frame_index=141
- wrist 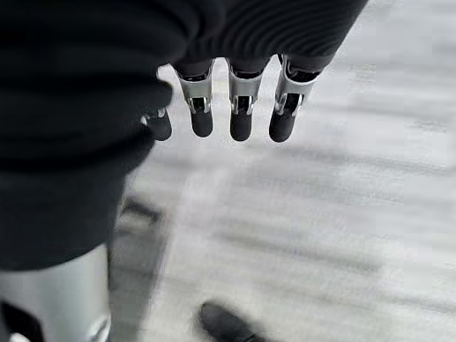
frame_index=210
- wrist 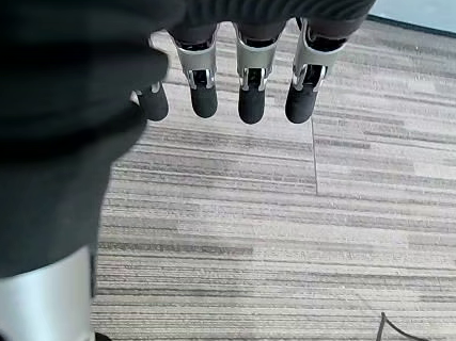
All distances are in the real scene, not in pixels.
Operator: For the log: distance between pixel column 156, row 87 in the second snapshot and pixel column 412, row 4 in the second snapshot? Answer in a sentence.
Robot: Measured point to point, pixel column 156, row 87 in the second snapshot and pixel column 412, row 4 in the second snapshot are 81.4 cm apart.
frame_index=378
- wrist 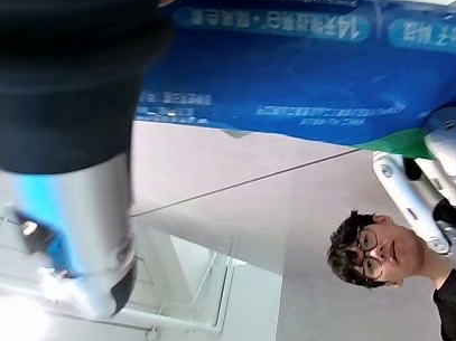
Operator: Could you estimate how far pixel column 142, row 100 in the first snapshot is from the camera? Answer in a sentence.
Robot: Pixel column 142, row 100 in the first snapshot has a depth from the camera of 6.1 cm.
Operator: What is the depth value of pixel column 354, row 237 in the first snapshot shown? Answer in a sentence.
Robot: Pixel column 354, row 237 in the first snapshot shown has a depth from the camera of 54.0 cm.
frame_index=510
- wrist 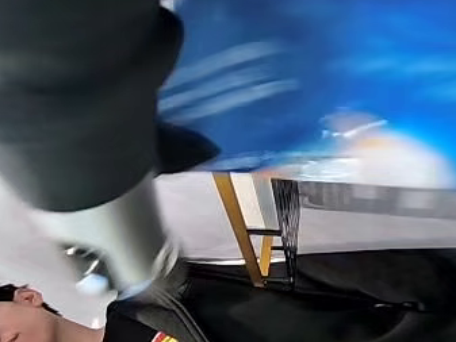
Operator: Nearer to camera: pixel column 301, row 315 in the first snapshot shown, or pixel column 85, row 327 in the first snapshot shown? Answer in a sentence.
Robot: When pixel column 301, row 315 in the first snapshot shown and pixel column 85, row 327 in the first snapshot shown are compared by distance to the camera, the closer is pixel column 85, row 327 in the first snapshot shown.
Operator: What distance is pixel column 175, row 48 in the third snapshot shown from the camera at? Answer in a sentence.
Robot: The camera sees pixel column 175, row 48 in the third snapshot shown at a depth of 10.3 cm.
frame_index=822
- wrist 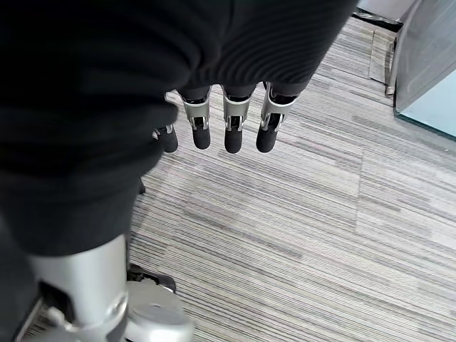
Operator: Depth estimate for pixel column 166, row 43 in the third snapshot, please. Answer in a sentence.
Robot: From the lens, pixel column 166, row 43 in the third snapshot is about 6.2 cm away.
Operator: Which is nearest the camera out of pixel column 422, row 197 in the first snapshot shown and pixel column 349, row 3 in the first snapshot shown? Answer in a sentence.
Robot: Of the two, pixel column 422, row 197 in the first snapshot shown and pixel column 349, row 3 in the first snapshot shown, the one nearest the camera is pixel column 349, row 3 in the first snapshot shown.
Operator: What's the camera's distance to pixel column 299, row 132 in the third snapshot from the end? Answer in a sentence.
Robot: The z-distance from the camera to pixel column 299, row 132 in the third snapshot from the end is 12.5 cm.
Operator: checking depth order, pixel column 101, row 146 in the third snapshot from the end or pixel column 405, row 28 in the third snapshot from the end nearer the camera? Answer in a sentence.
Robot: The nearer to the camera, of pixel column 101, row 146 in the third snapshot from the end and pixel column 405, row 28 in the third snapshot from the end, is pixel column 101, row 146 in the third snapshot from the end.
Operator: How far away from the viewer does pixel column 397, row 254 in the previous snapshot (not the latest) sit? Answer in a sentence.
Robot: Seen from the camera, pixel column 397, row 254 in the previous snapshot (not the latest) lies at a depth of 52.5 cm.
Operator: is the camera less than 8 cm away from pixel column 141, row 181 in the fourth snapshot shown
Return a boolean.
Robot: false
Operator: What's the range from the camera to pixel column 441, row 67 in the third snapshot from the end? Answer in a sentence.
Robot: The depth of pixel column 441, row 67 in the third snapshot from the end is 11.3 cm.
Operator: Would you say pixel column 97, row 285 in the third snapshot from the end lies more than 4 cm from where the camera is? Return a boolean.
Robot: true
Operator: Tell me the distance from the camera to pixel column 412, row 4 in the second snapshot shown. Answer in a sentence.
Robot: Pixel column 412, row 4 in the second snapshot shown has a depth from the camera of 73.5 cm.
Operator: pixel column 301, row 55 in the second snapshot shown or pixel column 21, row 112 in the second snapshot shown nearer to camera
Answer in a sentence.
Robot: Of pixel column 301, row 55 in the second snapshot shown and pixel column 21, row 112 in the second snapshot shown, the camera is closer to pixel column 21, row 112 in the second snapshot shown.
